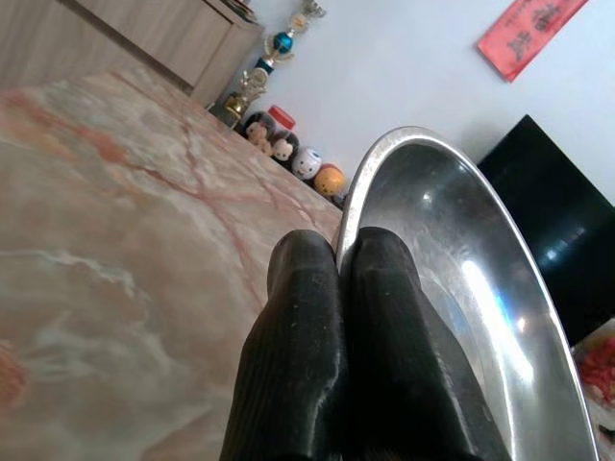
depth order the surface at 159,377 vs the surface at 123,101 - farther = surface at 123,101
